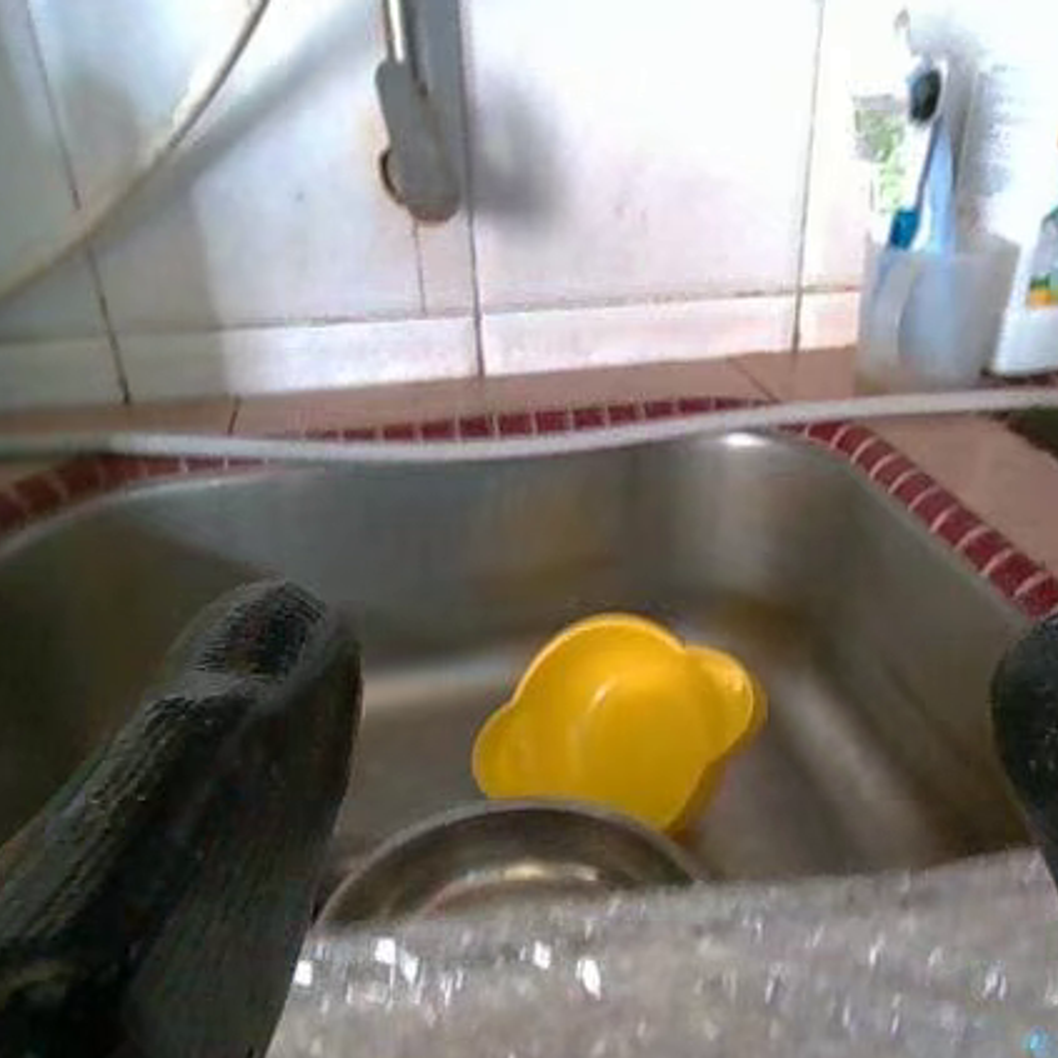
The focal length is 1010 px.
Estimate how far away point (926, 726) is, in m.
0.44
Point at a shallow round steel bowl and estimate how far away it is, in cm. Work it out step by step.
Position in the image: (473, 856)
Edges: (350, 873), (658, 835)
Size in the image = √((658 − 350)² + (873 − 835)²) = 310 px
Real size ≈ 12.8 cm
Depth = focal length × real size ÷ size in the image = 1010 × 12.8 ÷ 310 = 41.7 cm
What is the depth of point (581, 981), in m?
0.19
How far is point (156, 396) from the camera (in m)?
0.54
